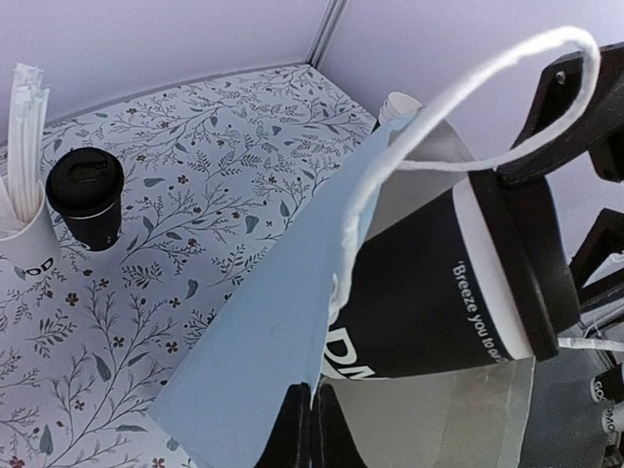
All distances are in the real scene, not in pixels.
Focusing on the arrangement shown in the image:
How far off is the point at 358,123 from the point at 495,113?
1.013 feet

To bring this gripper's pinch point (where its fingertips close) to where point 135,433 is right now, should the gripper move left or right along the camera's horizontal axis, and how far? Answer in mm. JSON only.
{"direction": "left", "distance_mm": 180}

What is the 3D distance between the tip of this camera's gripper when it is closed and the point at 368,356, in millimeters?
43

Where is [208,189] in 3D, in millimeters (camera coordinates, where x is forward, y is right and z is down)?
(476, -150, -59)

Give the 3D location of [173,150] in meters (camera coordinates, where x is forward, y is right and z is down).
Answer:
(0.495, -0.219, -0.127)

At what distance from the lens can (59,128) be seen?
438 mm

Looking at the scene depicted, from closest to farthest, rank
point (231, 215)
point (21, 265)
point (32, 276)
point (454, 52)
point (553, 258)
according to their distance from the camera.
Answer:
1. point (553, 258)
2. point (21, 265)
3. point (32, 276)
4. point (231, 215)
5. point (454, 52)

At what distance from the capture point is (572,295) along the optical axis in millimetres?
86

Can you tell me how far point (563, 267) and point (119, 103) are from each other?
65.3 cm

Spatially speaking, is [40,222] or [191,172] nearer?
[40,222]

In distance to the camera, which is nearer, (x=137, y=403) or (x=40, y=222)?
(x=40, y=222)

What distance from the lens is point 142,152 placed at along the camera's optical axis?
1.548 ft

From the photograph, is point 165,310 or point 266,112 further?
point 266,112

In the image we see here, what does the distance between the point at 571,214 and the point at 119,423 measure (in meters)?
0.858

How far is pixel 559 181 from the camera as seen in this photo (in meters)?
0.563

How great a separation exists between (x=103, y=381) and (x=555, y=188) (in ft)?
2.763

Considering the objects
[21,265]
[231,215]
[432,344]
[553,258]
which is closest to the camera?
[553,258]

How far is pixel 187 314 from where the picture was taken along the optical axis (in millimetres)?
363

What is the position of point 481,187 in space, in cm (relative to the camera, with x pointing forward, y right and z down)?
(10.2, 5.8, -1.4)

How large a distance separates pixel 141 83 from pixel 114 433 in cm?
59.4

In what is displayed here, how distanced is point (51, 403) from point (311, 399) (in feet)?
1.141

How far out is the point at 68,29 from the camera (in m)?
0.362

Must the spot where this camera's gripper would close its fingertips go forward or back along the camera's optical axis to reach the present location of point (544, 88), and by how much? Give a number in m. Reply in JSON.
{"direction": "forward", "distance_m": 0.023}

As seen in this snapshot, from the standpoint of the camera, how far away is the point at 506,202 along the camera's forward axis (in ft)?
0.317

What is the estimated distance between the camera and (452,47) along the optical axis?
598 millimetres

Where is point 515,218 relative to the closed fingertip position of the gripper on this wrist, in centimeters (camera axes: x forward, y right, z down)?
(0.0, 6.6, -5.5)

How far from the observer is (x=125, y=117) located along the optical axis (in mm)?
500
